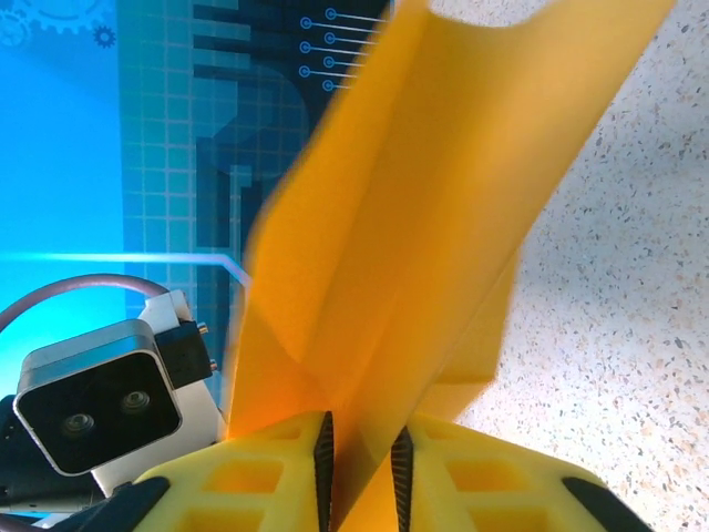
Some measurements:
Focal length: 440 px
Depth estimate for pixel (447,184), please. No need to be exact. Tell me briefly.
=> It's about 8 cm away.
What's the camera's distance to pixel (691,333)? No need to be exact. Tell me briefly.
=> That's 19 cm.
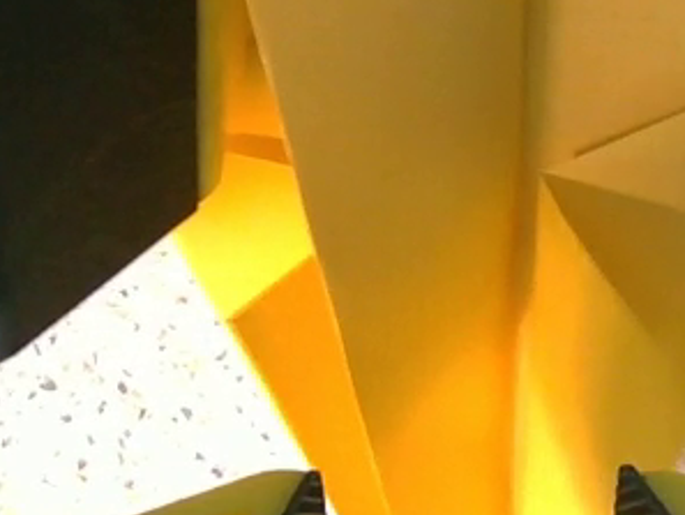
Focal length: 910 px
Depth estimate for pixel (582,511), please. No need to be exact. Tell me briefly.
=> It's about 14 cm away.
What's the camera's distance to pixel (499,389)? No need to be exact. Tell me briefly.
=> That's 14 cm.
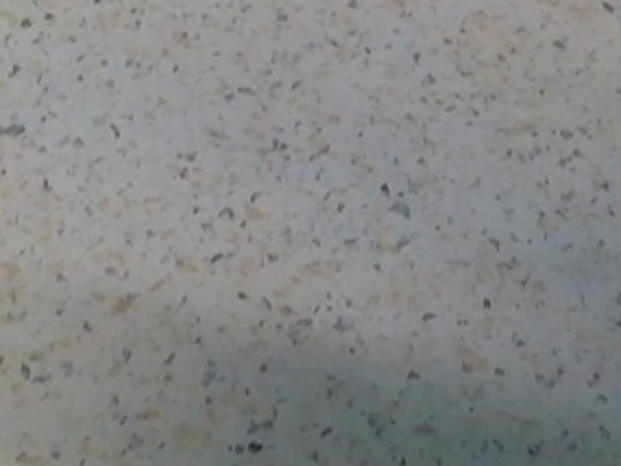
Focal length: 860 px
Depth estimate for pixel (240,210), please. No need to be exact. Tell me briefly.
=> It's about 21 cm away.
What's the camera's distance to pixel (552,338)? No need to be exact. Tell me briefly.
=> That's 20 cm.
